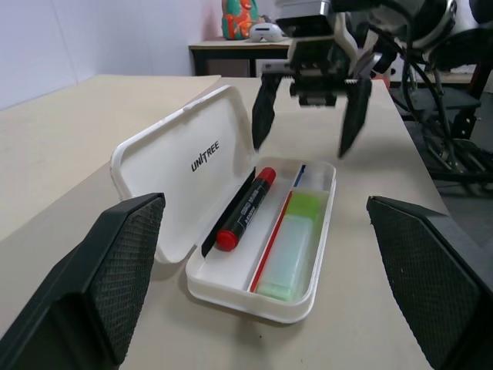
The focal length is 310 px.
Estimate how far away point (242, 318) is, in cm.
18.8
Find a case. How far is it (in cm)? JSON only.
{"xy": [196, 157], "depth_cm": 22.8}
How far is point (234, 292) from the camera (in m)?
0.184
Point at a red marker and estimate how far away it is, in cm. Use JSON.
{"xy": [229, 234], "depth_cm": 21.5}
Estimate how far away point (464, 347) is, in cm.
6.0
